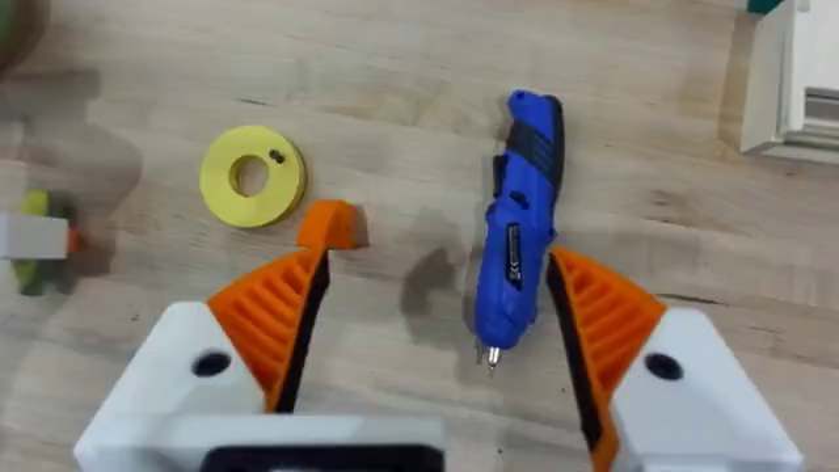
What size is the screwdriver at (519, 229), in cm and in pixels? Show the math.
True size ≈ 20.0 cm
Edge pixels: (505, 349), (536, 93)
Size in pixels = √((536 - 505)² + (349 - 93)²) = 258 px
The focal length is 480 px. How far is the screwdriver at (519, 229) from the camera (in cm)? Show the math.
Depth = focal length × true size / size in pixels = 480 × 20.0 / 258 = 37.2 cm
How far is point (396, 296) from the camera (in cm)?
40.8
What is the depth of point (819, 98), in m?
0.34
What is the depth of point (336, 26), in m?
0.43
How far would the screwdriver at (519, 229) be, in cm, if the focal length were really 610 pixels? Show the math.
Depth = focal length × true size / size in pixels = 610 × 20.0 / 258 = 47.3 cm
